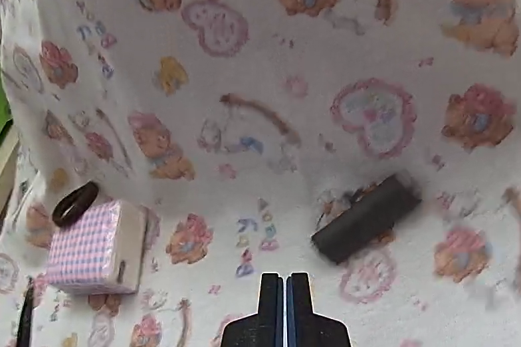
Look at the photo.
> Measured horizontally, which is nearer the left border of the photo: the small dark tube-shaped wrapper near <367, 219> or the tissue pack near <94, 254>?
the tissue pack
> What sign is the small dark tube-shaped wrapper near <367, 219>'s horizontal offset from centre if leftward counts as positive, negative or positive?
negative
